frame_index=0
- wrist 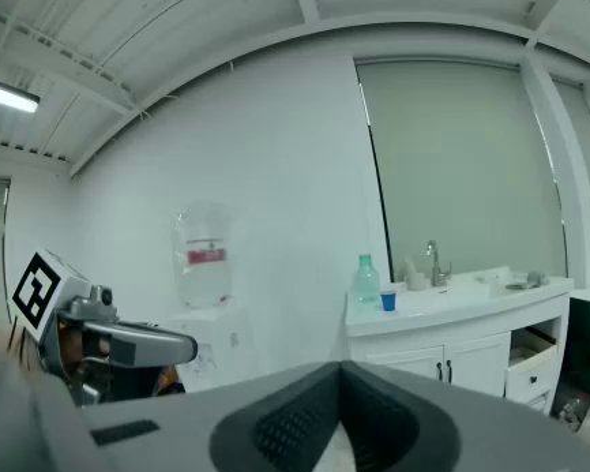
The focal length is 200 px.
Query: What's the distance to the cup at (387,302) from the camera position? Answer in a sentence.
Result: In camera coordinates, the cup at (387,302) has a depth of 0.742 m.
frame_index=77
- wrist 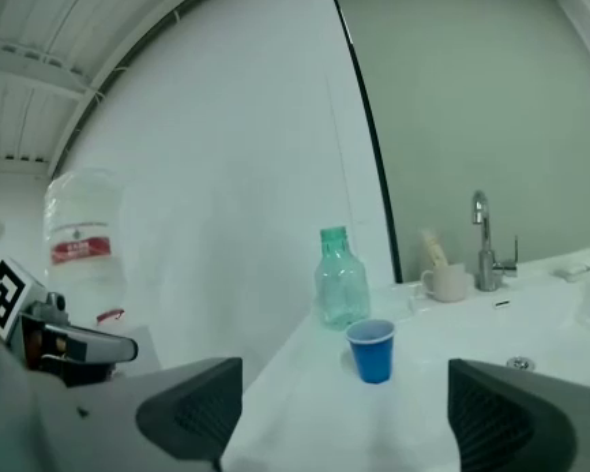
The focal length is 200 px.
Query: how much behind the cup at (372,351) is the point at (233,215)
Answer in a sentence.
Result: The difference in camera distance, the point at (233,215) minus the cup at (372,351), is 0.521 m.
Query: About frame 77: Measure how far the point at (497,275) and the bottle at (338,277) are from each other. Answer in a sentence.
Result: distance from the point at (497,275) to the bottle at (338,277) is roughly 0.433 m
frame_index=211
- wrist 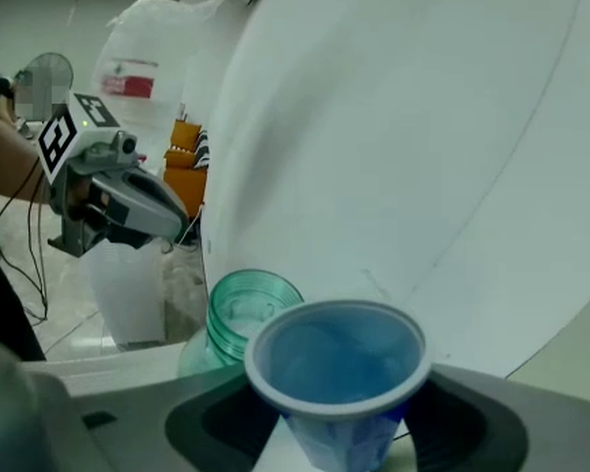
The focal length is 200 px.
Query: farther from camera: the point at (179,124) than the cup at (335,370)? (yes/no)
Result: yes
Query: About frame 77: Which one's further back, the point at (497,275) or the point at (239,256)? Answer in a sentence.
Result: Of the point at (497,275) and the point at (239,256), the one farther from the camera is the point at (239,256).
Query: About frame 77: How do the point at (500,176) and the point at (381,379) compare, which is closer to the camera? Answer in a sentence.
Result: The point at (500,176) and the point at (381,379) differ in depth, and the closer of them is the point at (381,379).
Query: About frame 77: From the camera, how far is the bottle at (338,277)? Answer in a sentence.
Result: The camera sees the bottle at (338,277) at a depth of 0.457 m.
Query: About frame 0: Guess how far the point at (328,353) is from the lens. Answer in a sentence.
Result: Seen from the camera, the point at (328,353) lies at a depth of 1.135 m.
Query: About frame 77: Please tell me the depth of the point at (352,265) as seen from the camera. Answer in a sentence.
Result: From where the picture was taken, the point at (352,265) is about 0.457 m away.
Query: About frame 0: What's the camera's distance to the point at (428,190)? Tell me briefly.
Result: The point at (428,190) is at a depth of 1.163 m.
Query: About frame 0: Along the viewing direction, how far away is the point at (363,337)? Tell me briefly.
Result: The camera depth at the point at (363,337) is 0.628 m.
